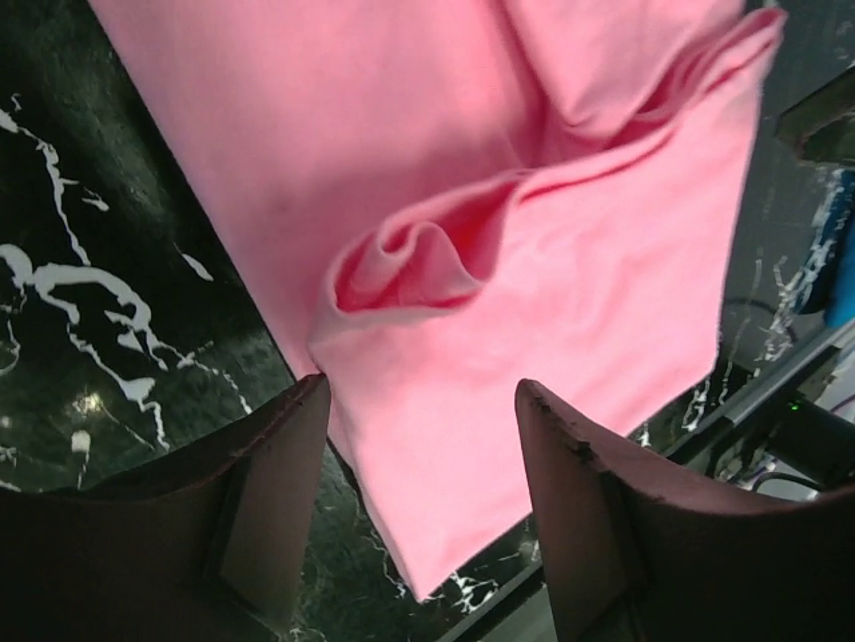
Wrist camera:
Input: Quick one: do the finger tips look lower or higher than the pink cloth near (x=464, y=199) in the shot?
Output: lower
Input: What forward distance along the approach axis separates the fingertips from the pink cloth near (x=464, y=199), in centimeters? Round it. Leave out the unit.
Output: 5
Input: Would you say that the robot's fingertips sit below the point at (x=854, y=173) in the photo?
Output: yes
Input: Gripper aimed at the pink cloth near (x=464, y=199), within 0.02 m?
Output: no
